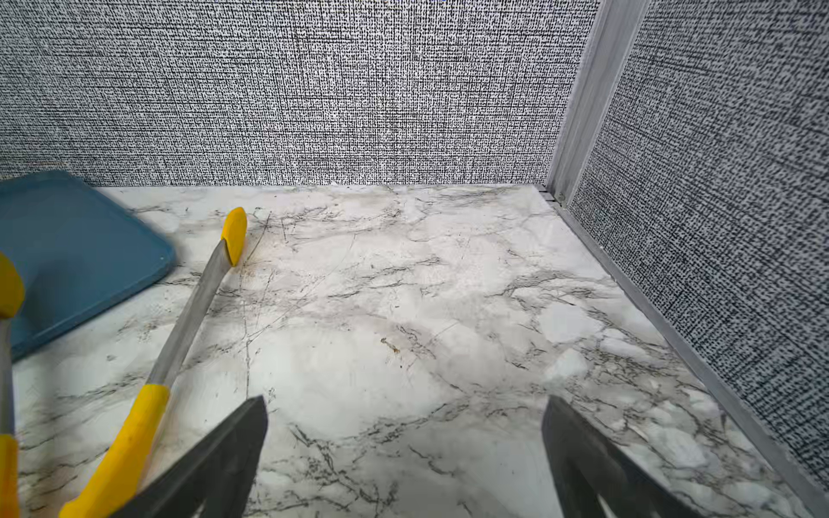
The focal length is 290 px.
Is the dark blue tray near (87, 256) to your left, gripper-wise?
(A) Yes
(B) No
A
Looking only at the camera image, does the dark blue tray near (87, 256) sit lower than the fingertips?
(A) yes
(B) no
B
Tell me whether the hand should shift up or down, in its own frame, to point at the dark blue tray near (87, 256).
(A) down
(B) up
A
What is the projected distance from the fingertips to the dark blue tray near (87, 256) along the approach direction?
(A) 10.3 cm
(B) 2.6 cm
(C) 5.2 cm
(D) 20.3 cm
D
